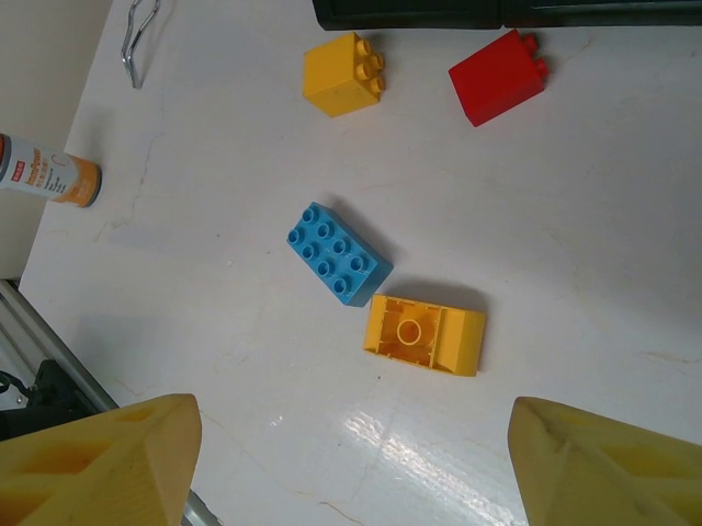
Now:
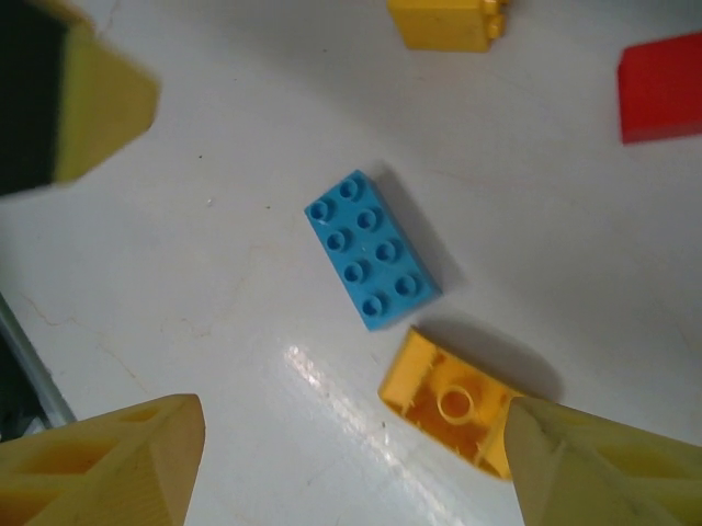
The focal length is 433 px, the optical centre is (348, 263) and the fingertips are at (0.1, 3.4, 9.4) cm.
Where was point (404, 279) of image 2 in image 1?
[355, 260]
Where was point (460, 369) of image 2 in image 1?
[407, 307]
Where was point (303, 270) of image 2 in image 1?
[299, 285]
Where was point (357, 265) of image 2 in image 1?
[324, 262]
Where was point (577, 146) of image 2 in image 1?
[448, 138]
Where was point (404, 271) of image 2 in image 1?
[354, 254]
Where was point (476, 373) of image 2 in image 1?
[417, 304]
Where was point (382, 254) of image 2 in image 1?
[338, 249]
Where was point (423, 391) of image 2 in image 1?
[387, 331]
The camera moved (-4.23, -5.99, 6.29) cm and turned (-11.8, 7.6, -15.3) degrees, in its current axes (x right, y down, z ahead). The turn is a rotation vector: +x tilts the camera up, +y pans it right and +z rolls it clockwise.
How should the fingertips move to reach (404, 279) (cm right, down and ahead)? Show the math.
In image 1: (355, 260)
Lens distortion: small
Without the rotation = (355, 260) rotated by (11.8, -7.6, 15.3) degrees = (310, 164)
Parallax in y = 164 − 279 = -115 px
Pixels from centre = 164 − 263 = -99 px
Depth = (focal length × move down − pixels from centre × move ahead) ÷ parallax = (433 × (-5.99) − (-99) × 6.29) ÷ (-115) = (-2593.67 − (-622.71)) ÷ (-115) = -1970.96 ÷ (-115) = 17.1 cm
Right of the camera = (x − centre x) × depth ÷ focal length = (404 − 348) × 17.1 ÷ 433 = 2.2 cm
Down from the camera = (y − centre y) × depth ÷ focal length = (279 − 263) × 17.1 ÷ 433 = 0.6 cm
Offset = (right, down, depth) − fingertips = (2.2, 0.6, 17.1) − (0.1, 3.4, 9.4) = (2.1, -2.8, 7.7) cm
If I closed now, would that point be between the fingertips? no
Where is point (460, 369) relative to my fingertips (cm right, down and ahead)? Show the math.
In image 1: (407, 307)
Lens distortion: small
Without the rotation = (407, 307) rotated by (11.8, -7.6, 15.3) degrees = (348, 225)
Parallax in y = 225 − 369 = -144 px
Pixels from centre = 225 − 263 = -38 px
Depth = (focal length × move down − pixels from centre × move ahead) ÷ parallax = (433 × (-5.99) − (-38) × 6.29) ÷ (-144) = (-2593.67 − (-239.02)) ÷ (-144) = -2354.65 ÷ (-144) = 16.4 cm
Right of the camera = (x − centre x) × depth ÷ focal length = (460 − 348) × 16.4 ÷ 433 = 4.2 cm
Down from the camera = (y − centre y) × depth ÷ focal length = (369 − 263) × 16.4 ÷ 433 = 4.0 cm
Offset = (right, down, depth) − fingertips = (4.2, 4.0, 16.4) − (0.1, 3.4, 9.4) = (4.1, 0.6, 7.0) cm
If I closed now, would that point be between the fingertips? no
